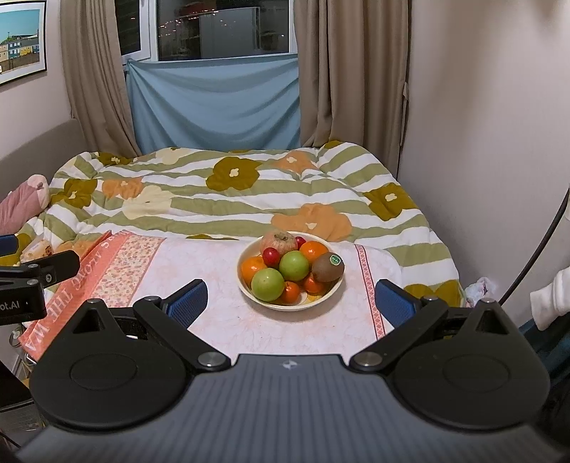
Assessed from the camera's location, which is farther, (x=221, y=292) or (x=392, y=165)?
(x=392, y=165)

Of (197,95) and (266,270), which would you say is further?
(197,95)

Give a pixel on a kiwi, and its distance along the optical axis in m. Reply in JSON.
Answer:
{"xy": [327, 268], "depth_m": 0.427}

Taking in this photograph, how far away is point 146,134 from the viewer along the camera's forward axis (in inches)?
62.20

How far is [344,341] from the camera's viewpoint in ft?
1.25

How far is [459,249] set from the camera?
0.97 metres

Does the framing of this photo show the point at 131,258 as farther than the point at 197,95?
No

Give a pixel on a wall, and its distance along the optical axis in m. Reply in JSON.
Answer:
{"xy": [481, 142], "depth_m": 0.771}

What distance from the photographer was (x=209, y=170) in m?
1.21

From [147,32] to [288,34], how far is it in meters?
0.91

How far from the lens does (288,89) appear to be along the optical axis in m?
1.48

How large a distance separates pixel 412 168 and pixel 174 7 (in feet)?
5.82

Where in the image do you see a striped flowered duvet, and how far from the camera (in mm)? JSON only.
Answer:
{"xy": [231, 199], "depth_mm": 1041}

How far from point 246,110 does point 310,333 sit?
1.48m

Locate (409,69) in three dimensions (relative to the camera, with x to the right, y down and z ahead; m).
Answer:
(0.684, -0.859, 1.203)

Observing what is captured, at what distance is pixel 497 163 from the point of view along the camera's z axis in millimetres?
696

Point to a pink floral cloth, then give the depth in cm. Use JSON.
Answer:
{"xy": [221, 320], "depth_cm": 41.2}

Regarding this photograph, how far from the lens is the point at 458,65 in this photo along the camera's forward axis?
793 millimetres

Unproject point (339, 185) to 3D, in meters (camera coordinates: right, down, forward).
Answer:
(0.211, -0.152, 1.076)

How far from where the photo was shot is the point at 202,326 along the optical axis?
15.78 inches

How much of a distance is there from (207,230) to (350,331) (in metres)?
0.66

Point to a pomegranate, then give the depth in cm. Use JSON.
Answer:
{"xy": [279, 242], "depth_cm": 47.7}
